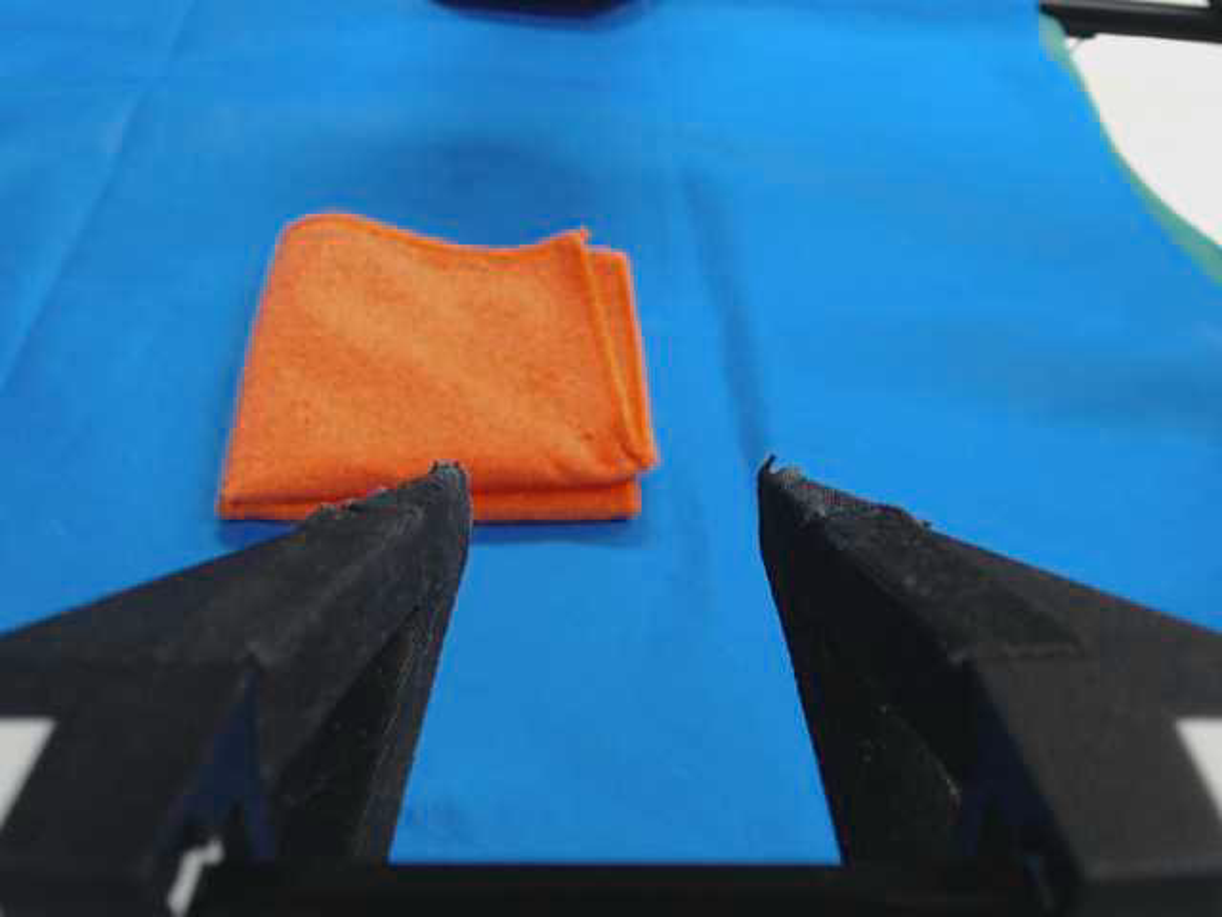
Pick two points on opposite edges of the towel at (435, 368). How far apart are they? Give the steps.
True span ~ 14.8 cm
Endpoints: (242, 366), (643, 371)
Span in the image = sqrt((643 - 242)**2 + (371 - 366)**2) = 401 px
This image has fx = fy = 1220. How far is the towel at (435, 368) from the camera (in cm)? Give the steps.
Distance from the camera = focal length * true span / span in the image = 1220 * 14.8 / 401 = 45.0 cm
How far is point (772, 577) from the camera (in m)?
0.157
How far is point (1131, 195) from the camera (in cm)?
62.0
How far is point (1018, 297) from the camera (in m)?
0.545
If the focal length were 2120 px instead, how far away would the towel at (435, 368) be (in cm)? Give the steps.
Distance from the camera = focal length * true span / span in the image = 2120 * 14.8 / 401 = 78.2 cm
